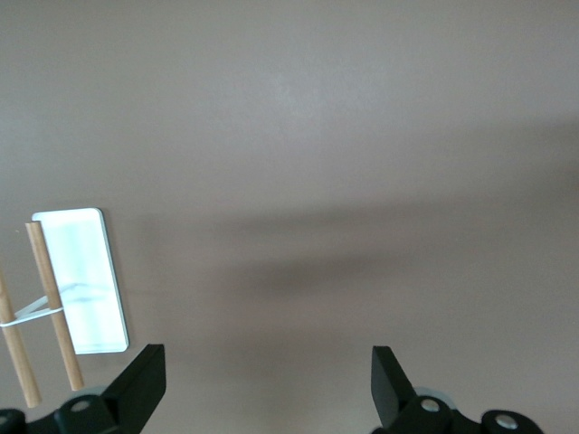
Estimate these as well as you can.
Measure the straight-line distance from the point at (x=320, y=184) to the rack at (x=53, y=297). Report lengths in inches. Approximately 15.2 in.
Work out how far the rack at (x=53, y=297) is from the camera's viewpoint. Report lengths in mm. I'd estimate 451 mm.
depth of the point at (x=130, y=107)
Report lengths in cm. Looks like 49.7 cm.
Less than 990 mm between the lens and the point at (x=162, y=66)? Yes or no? yes
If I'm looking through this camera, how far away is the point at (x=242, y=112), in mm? Maybe 491 mm.
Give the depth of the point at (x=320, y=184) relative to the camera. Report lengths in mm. It's roughly 508 mm from the lens.
